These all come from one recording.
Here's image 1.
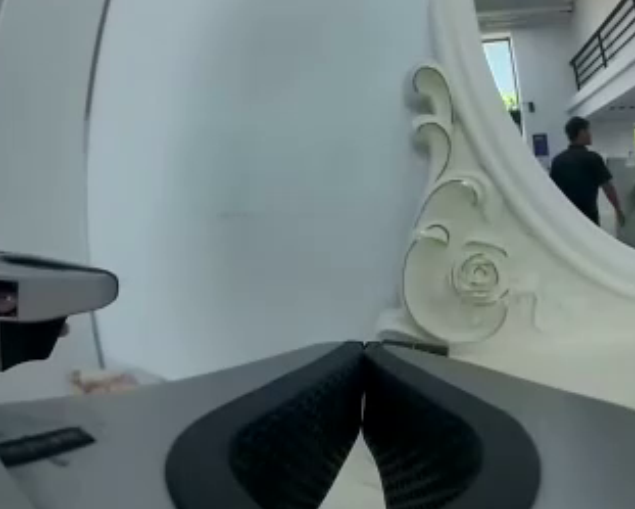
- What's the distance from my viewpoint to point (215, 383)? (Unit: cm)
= 8.6
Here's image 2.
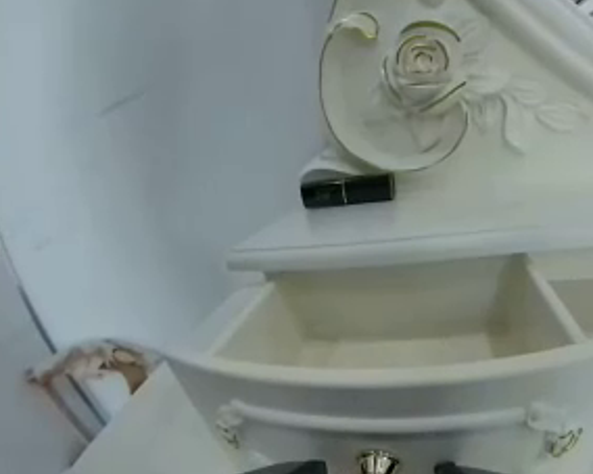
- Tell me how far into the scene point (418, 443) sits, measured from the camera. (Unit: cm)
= 8.1
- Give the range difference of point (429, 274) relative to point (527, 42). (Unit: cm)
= -2.4
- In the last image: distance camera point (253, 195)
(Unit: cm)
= 35.0
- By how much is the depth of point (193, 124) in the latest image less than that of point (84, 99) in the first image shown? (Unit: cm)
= 23.6
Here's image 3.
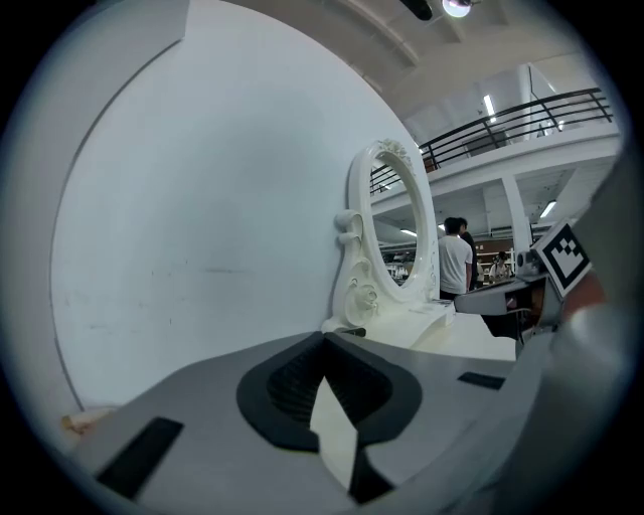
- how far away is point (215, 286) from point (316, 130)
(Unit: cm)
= 52.2
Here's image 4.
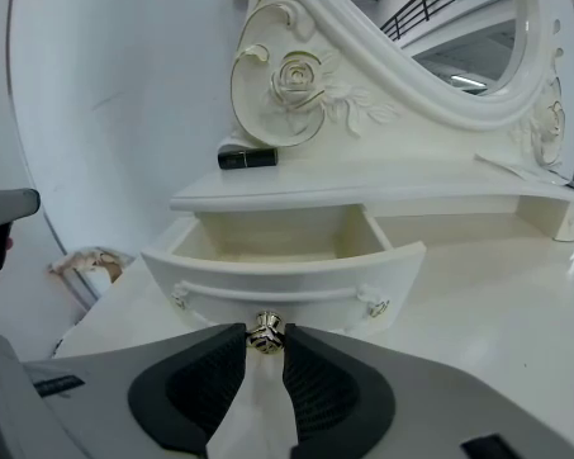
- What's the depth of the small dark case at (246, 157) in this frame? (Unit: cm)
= 21.2
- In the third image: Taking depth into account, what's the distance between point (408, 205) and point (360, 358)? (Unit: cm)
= 379.3
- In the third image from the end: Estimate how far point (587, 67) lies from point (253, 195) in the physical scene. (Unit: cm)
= 32.2
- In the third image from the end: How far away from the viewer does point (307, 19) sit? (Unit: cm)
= 28.0
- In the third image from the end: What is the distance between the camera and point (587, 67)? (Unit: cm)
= 16.3
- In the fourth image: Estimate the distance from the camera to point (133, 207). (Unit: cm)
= 32.4
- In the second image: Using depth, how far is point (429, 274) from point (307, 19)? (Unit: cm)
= 26.2
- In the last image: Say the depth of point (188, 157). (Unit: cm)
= 27.8
